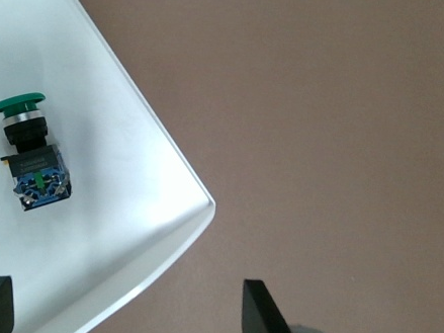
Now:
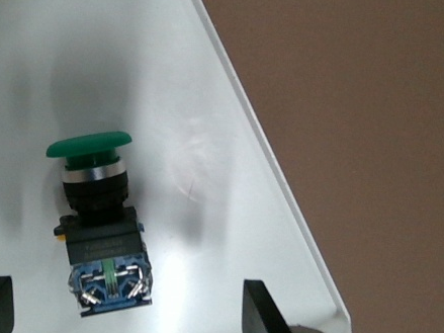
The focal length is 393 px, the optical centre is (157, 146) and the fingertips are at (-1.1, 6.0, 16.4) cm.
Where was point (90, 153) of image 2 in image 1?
[16, 105]
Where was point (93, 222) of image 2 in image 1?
[24, 148]
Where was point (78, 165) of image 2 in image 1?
[10, 114]
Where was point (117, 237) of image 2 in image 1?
[40, 156]
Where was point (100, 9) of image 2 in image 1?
[17, 24]
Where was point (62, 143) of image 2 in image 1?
out of view
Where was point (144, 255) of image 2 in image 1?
[60, 166]
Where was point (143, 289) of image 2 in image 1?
[62, 189]
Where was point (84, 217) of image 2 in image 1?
[18, 146]
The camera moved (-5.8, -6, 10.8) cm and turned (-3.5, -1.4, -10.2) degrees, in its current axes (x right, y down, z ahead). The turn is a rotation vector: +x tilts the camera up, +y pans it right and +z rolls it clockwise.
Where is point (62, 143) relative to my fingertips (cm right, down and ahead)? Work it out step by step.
In image 1: out of view, so can't triangulate
Depth by eye ≈ 18.5 cm
Right of the camera = (x - centre x) · depth / focal length = (62 - 157) · 18.5 / 393 = -4.5 cm
Down from the camera = (y - centre y) · depth / focal length = (143 - 146) · 18.5 / 393 = -0.1 cm
From the fingertips = (right, down, depth) - fingertips = (-4.5, -0.1, 18.5) - (-1.1, 6.0, 16.4) = (-3.4, -6.1, 2.1) cm
Would the fingertips close on that exact spot? no
